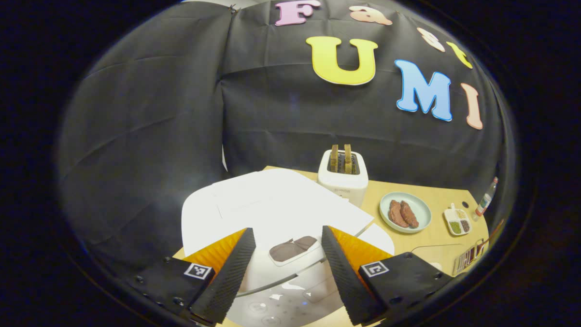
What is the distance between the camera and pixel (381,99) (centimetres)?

37.2

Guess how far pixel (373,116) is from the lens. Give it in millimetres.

405

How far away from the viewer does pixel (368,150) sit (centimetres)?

46.1

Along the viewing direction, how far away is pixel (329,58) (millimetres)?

345

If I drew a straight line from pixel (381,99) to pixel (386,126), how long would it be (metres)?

0.098

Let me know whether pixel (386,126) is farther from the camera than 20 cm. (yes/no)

yes

